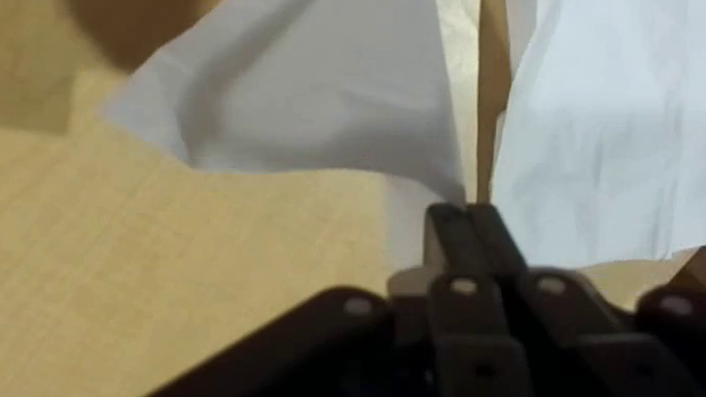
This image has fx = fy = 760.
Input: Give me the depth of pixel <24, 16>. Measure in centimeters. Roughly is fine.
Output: Close to 34 centimeters.
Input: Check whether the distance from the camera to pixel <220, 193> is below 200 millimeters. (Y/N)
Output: N
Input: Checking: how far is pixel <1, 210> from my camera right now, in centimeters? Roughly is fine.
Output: About 37 centimeters.
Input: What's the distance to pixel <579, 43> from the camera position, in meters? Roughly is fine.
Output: About 0.39 meters.
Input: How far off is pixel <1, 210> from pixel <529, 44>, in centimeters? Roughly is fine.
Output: Estimated: 27 centimeters.
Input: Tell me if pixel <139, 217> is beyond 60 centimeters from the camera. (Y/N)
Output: N
